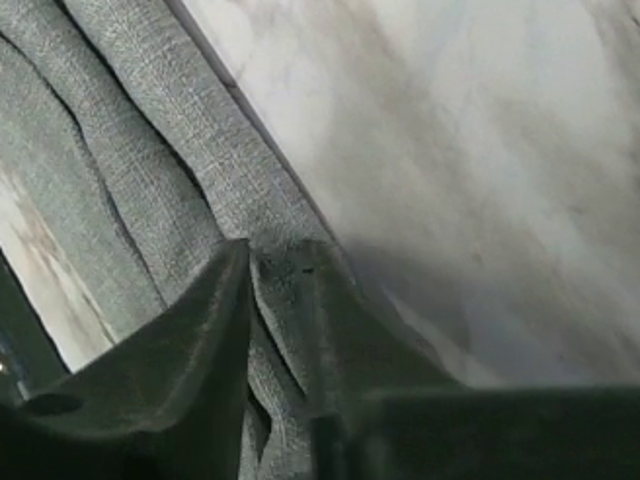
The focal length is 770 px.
<question>So how far is point <535, 51> from point <562, 137> (millimetres)?</question>
<answer>13 mm</answer>
<question>Point <272, 223> nearer to the lens than point <562, 137>?</question>
<answer>no</answer>
<question>Find the depth of point <535, 51>. Give it in millimetres.</question>
<answer>103 mm</answer>
